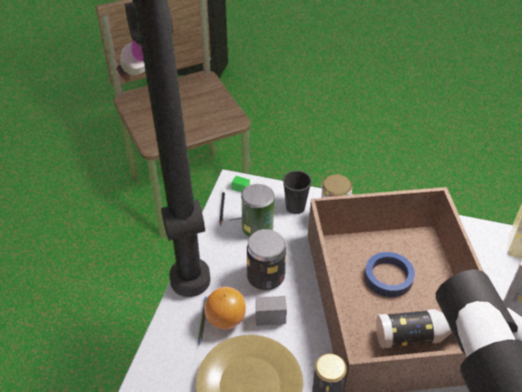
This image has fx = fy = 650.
Measured from the camera, is the block seen at <240, 183> farther than the pen seen at <201, 323>? True or false? Answer: True.
What's the distance to the can seen at <257, 208> from the camera position? Answer in a sentence. Answer: I'd say 4.6 feet.
How far is the cup seen at <296, 197> to the can seen at <257, 208>? Answer in a sentence. Answer: I'd say 0.4 feet.
What depth would a depth sensor at the camera report for the cup seen at <296, 197>? Tell me briefly. Answer: 4.8 feet, roughly.
